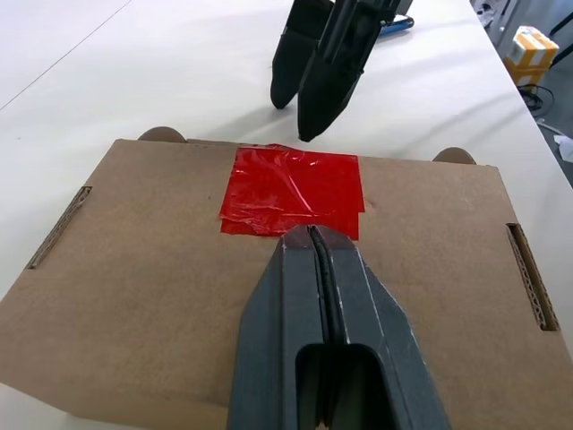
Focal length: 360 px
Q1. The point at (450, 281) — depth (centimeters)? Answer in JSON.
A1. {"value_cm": 10.1}

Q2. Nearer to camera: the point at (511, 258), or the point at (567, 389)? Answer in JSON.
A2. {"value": "point at (567, 389)"}

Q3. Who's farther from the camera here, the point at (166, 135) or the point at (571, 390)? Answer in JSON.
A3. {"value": "point at (166, 135)"}

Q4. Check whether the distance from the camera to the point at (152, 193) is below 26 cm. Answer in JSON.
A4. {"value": true}

